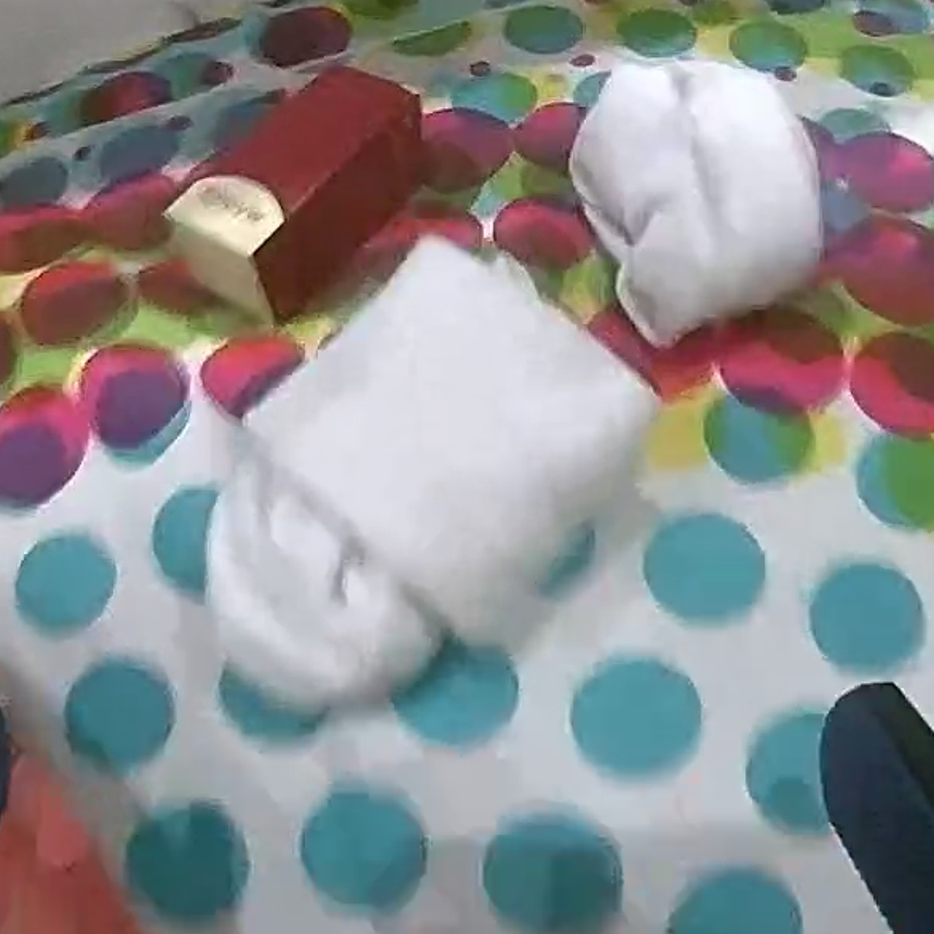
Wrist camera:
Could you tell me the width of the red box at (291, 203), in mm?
about 40 millimetres

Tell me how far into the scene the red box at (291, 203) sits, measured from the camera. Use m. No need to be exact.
about 0.22 metres

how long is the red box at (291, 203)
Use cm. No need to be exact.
about 7 centimetres

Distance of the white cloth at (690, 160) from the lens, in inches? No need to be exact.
about 8 inches

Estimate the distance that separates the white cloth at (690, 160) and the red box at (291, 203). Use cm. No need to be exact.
about 9 centimetres

